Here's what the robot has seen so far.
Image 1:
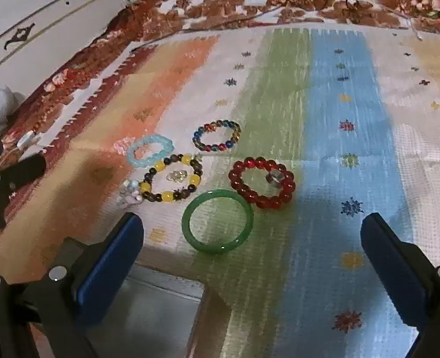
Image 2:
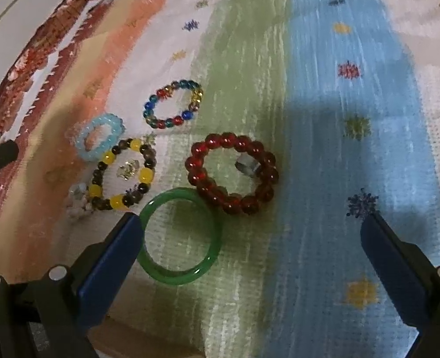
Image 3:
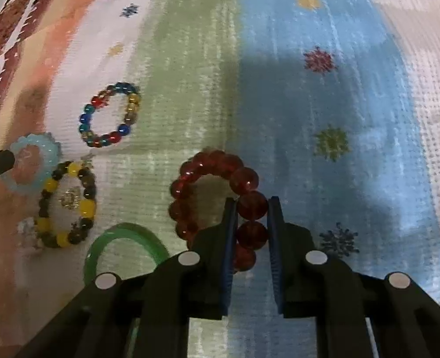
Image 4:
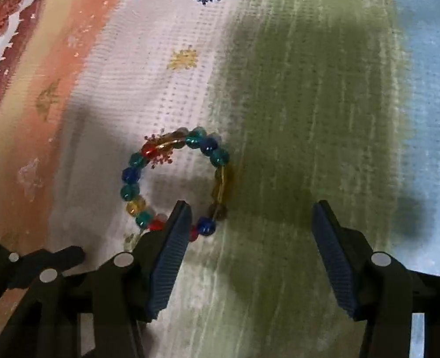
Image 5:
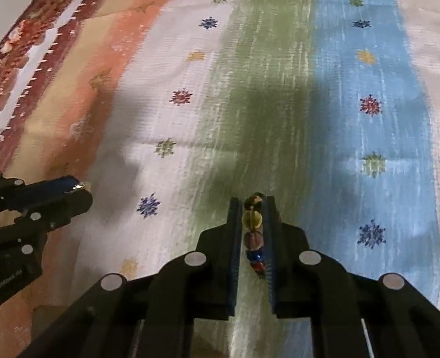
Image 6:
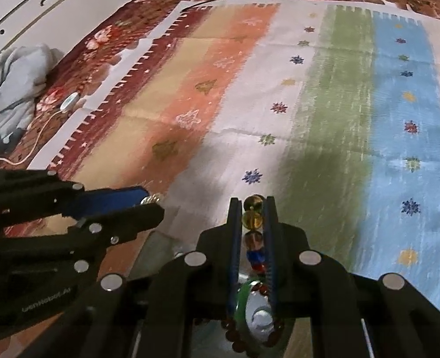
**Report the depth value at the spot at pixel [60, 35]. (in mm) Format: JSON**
{"estimate_mm": 679}

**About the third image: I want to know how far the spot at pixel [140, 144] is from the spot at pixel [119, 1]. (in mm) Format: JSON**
{"estimate_mm": 214}

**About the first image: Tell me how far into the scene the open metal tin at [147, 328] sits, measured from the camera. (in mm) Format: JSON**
{"estimate_mm": 155}

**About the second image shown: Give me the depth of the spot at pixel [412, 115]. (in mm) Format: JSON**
{"estimate_mm": 165}

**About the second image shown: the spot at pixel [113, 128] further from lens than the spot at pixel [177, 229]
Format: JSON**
{"estimate": true}

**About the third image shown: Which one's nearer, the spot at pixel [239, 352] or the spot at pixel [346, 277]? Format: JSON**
{"estimate": "spot at pixel [346, 277]"}

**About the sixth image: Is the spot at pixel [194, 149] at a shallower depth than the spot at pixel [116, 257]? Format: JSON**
{"estimate": false}

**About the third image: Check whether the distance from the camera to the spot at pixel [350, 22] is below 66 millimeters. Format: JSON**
{"estimate": false}

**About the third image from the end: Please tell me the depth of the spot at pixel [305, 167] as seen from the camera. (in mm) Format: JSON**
{"estimate_mm": 124}

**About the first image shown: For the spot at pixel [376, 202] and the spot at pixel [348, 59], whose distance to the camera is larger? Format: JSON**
{"estimate": "spot at pixel [348, 59]"}

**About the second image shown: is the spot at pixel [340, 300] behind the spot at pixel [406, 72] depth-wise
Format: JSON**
{"estimate": false}

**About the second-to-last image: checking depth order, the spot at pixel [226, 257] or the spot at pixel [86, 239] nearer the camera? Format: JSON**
{"estimate": "spot at pixel [226, 257]"}

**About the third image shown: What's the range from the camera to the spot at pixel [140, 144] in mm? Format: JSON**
{"estimate_mm": 194}

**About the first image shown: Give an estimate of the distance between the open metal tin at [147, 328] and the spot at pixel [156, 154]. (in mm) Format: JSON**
{"estimate_mm": 257}

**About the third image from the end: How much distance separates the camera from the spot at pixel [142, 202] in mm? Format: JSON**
{"estimate_mm": 148}

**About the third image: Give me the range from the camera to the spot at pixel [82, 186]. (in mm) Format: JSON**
{"estimate_mm": 205}

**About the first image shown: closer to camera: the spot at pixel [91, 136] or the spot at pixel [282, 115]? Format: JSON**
{"estimate": "spot at pixel [282, 115]"}

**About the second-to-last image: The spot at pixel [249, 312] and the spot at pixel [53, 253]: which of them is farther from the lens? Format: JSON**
{"estimate": "spot at pixel [53, 253]"}

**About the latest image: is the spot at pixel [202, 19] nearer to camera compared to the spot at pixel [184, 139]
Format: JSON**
{"estimate": false}

